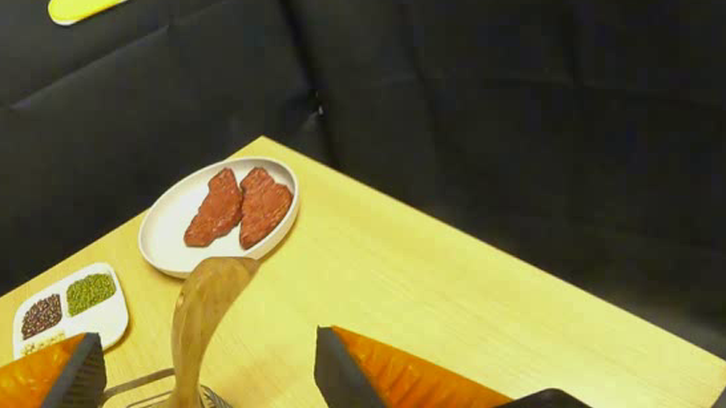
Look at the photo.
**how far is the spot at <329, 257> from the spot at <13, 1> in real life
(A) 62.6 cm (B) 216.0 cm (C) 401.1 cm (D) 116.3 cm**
(A)

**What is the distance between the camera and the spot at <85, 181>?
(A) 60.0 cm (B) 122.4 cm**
(A)

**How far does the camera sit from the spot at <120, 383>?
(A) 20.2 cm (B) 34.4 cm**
(B)

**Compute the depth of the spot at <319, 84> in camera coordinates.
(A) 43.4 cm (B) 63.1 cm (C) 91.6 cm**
(C)

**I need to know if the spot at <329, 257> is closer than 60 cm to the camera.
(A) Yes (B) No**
(A)

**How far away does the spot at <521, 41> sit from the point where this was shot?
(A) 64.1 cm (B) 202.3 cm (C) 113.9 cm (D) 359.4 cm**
(A)

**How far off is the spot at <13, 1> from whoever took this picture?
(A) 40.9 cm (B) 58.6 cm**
(A)

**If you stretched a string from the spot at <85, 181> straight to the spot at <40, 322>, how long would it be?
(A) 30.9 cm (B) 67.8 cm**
(A)

